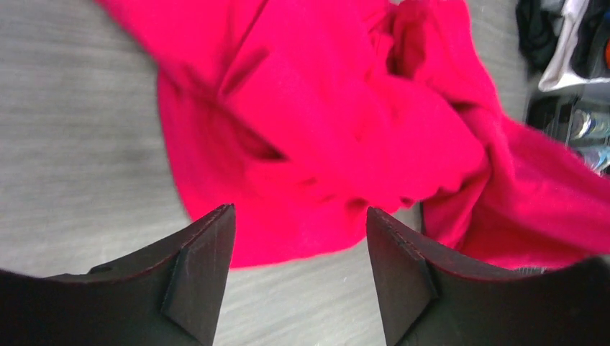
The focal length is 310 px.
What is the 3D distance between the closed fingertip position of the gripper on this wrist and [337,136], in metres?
0.058

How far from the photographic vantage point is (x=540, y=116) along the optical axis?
1.418ft

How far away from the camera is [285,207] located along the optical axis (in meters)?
0.207

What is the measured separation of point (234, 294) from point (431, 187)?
0.165 meters

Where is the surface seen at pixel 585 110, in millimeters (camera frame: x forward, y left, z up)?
(415, -379, 87)

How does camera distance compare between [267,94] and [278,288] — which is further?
[278,288]

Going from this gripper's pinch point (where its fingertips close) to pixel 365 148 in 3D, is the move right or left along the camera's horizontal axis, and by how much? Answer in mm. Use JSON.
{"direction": "right", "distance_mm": 40}

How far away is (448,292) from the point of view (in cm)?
6.5

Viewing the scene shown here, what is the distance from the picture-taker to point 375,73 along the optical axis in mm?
210

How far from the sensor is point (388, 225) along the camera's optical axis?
0.371ft

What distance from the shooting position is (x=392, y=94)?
0.203 meters

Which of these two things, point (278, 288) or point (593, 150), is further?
point (593, 150)

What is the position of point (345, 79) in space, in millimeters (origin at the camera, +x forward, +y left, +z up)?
(191, -25, 58)

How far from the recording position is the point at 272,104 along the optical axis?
0.528 ft

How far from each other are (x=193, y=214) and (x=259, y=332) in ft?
0.368

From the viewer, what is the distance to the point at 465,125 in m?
0.218

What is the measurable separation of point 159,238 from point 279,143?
3.50 inches

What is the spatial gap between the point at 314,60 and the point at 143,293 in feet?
0.498

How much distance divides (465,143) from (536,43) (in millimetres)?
283

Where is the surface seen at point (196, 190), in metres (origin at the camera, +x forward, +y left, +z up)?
(0.183, 0.064, -0.009)

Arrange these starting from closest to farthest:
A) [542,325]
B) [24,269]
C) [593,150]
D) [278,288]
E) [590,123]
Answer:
[542,325], [24,269], [278,288], [590,123], [593,150]

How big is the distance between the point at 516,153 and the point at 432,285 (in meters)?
0.214

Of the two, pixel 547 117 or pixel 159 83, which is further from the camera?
pixel 547 117

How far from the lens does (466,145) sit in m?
0.215

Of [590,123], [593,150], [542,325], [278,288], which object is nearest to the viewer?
[542,325]

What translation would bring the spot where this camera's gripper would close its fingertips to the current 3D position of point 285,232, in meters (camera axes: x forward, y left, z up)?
(0.063, 0.011, -0.021)

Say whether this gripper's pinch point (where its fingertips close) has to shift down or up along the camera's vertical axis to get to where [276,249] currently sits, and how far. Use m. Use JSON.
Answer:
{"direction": "down", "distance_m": 0.034}
